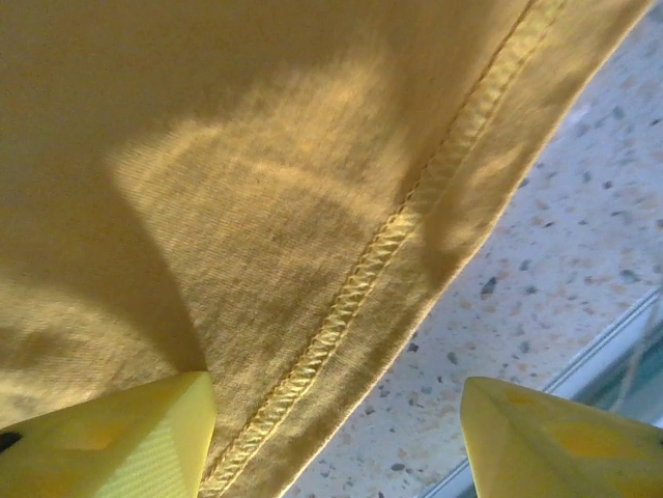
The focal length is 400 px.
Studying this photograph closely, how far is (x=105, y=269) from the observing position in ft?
0.293

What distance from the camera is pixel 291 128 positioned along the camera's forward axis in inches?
3.28

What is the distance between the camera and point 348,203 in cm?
8.8

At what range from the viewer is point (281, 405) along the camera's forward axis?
0.327 feet

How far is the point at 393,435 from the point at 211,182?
7.7 centimetres

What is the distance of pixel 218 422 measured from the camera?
0.100 meters

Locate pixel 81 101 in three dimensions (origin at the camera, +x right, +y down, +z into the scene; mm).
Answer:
(-51, -30, 81)

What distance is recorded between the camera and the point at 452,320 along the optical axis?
9.5 centimetres

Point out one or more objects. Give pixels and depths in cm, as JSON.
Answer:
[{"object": "hem", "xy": [357, 291], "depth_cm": 9.3}]

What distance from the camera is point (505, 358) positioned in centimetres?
9.8

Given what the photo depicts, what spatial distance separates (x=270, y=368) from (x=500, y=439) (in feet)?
0.169

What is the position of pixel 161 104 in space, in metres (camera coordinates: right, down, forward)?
(-0.035, -0.029, 0.081)

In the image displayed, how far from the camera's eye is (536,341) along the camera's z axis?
97 mm

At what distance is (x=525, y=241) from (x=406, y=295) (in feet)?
0.097
